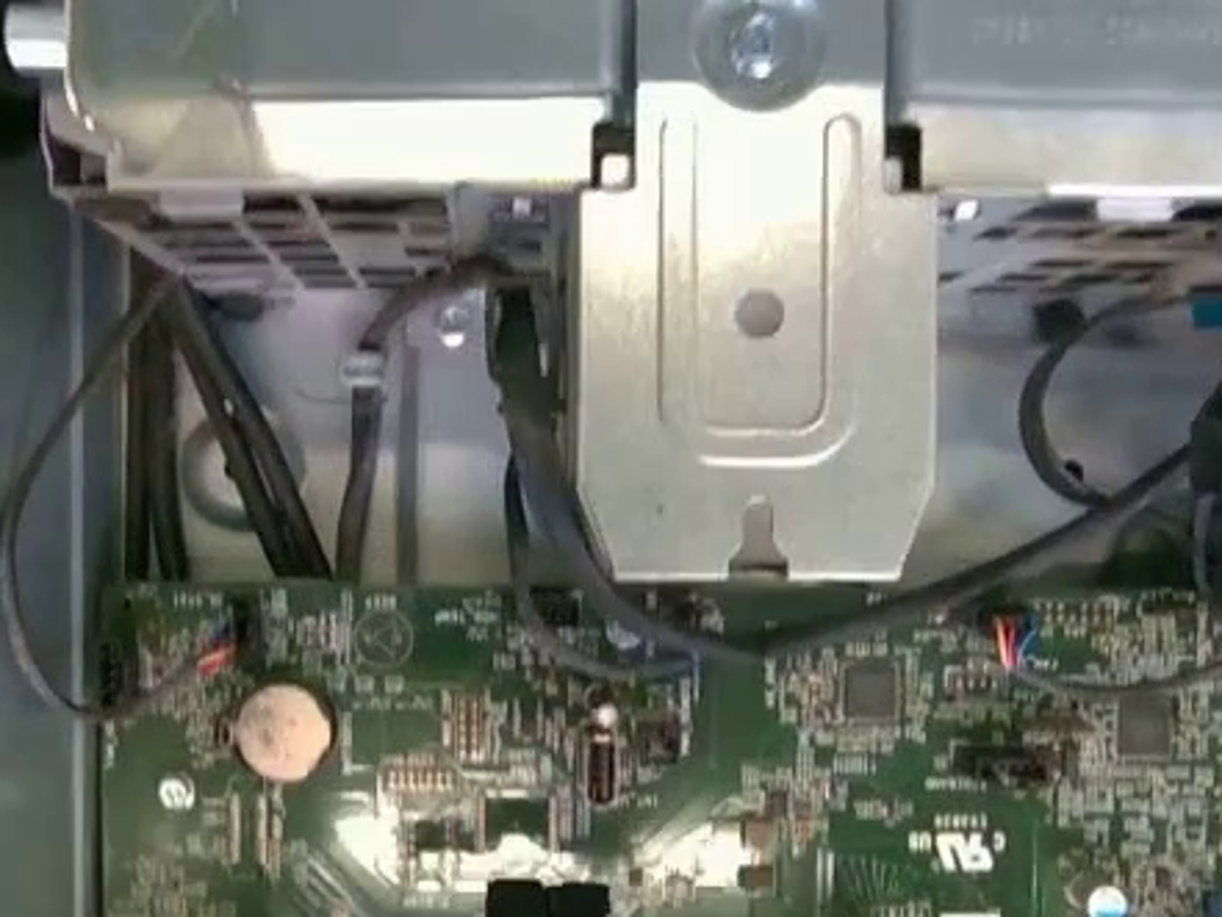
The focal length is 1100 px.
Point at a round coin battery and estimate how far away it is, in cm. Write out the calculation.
Pixel: (278, 724)
Endpoints: (248, 696), (318, 767)
Apparent size = sqrt((318 - 248)^2 + (767 - 696)^2) = 100 px
Real size ≈ 2.0 cm
Distance = focal length * real size / apparent size = 1100 * 2.0 / 100 = 22.0 cm
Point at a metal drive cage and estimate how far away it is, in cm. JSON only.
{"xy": [749, 347], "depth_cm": 14.7}
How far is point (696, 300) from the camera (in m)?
0.147
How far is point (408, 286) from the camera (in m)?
0.226
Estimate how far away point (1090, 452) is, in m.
0.242
